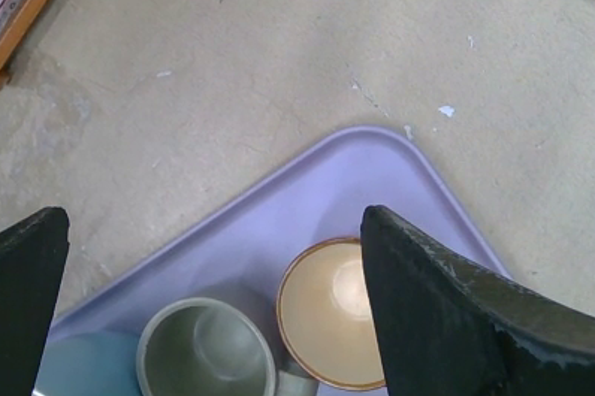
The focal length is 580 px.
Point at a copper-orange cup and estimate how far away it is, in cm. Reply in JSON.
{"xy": [335, 313], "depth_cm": 28.4}
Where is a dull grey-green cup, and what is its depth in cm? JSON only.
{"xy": [205, 369], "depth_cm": 30.9}
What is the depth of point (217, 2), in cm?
33.2
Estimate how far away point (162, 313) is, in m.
0.273
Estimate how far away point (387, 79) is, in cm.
30.5
